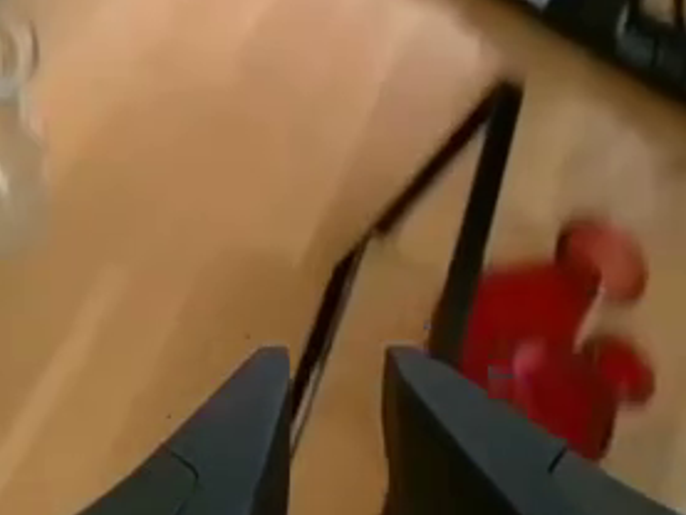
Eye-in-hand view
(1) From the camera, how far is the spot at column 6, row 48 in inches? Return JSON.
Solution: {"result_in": 11.7}
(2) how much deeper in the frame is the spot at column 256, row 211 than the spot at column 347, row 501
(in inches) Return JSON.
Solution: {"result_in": 4.2}
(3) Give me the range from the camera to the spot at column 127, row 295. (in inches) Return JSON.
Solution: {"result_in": 16.3}
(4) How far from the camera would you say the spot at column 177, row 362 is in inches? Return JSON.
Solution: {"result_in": 16.1}
